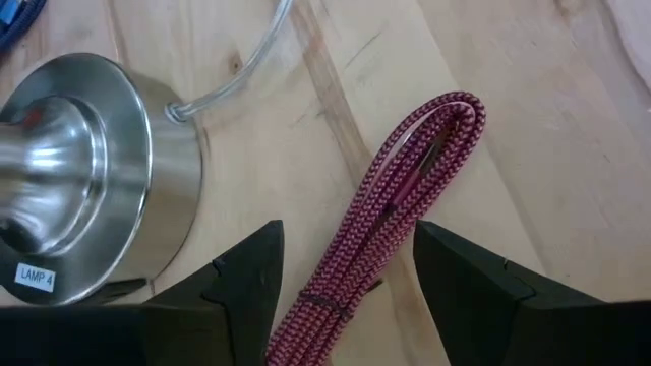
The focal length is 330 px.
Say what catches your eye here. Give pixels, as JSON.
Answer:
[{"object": "red braided cord", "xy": [392, 220]}]

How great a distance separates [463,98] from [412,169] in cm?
3.1

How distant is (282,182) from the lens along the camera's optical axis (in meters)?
0.157

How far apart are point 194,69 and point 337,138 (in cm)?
9.5

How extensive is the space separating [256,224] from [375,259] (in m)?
0.061

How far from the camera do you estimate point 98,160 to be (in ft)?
0.471

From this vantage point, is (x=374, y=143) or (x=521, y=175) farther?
(x=374, y=143)

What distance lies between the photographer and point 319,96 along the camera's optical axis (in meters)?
0.156

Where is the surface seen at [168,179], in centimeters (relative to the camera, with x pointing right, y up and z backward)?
(-7.1, 0.1, -15.2)

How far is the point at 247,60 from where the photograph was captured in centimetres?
17.3

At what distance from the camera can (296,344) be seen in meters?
0.128

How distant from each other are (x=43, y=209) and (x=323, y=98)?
13.0 centimetres

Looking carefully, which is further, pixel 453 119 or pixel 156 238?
pixel 156 238

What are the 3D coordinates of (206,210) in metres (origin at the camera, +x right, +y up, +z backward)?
(-0.059, -0.015, -0.169)

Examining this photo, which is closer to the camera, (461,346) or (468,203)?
(461,346)

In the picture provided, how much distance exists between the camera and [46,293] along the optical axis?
15.1 centimetres

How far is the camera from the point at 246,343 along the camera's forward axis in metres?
0.067

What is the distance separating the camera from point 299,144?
15.7 cm
